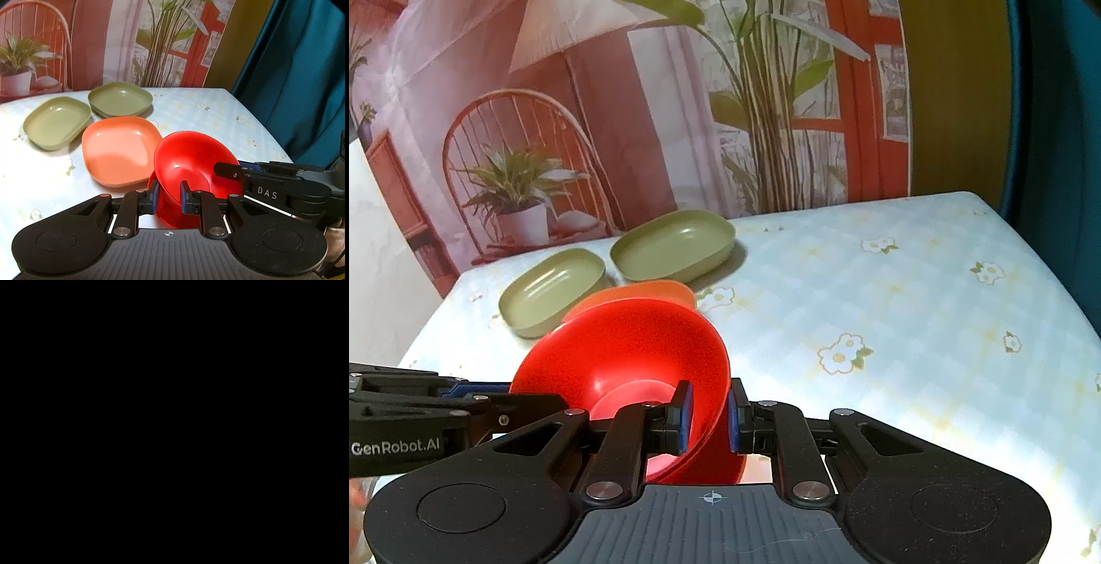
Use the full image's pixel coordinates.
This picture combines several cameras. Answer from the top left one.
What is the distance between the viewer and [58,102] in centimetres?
31.1

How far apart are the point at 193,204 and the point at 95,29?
1.637 ft

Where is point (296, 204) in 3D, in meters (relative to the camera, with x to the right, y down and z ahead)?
(0.101, 0.047, 0.092)

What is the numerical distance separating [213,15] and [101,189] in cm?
59.0

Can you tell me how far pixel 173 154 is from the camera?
0.200 meters

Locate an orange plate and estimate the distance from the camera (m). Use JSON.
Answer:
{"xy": [118, 151], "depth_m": 0.287}

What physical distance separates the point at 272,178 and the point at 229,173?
0.193 ft

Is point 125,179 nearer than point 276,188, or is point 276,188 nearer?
point 276,188

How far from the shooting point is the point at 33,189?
0.629 feet

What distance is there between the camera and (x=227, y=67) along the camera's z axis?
25.45 inches

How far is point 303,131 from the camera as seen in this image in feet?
1.250

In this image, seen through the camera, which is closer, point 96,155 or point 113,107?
point 96,155

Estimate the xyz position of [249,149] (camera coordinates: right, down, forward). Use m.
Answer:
(0.213, 0.012, 0.392)

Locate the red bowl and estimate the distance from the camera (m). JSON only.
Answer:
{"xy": [194, 163], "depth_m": 0.213}

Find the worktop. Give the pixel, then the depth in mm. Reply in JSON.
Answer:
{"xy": [194, 112], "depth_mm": 445}

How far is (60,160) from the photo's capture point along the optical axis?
0.803 ft

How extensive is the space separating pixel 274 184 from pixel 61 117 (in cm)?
39.4

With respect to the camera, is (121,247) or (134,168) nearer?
(121,247)

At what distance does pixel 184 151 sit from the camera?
0.207 meters

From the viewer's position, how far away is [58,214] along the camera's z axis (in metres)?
0.062
